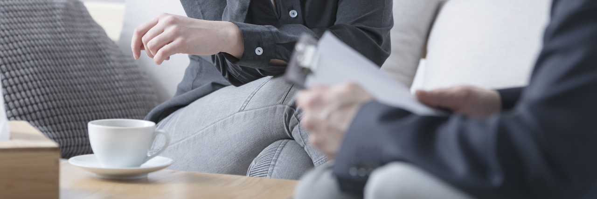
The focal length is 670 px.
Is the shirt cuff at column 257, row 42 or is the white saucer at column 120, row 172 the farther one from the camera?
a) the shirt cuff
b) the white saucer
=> a) the shirt cuff
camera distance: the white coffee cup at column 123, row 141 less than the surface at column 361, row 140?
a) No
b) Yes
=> a) No
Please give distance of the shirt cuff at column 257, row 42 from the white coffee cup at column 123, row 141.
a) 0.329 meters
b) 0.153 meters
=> a) 0.329 meters
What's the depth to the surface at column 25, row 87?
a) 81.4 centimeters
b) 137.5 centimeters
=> b) 137.5 centimeters
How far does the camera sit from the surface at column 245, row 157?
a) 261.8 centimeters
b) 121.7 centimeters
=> b) 121.7 centimeters
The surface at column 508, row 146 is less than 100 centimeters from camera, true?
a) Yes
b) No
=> a) Yes
